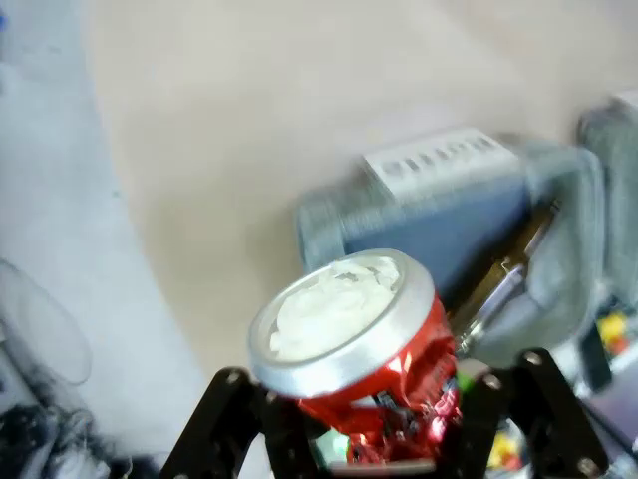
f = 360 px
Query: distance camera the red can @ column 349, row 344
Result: About 8.1cm
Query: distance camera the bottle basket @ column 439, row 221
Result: About 33.2cm
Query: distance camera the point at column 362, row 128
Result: About 29.8cm
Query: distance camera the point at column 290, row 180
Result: About 30.4cm
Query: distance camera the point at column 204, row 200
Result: About 29.8cm
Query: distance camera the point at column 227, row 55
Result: About 26.1cm
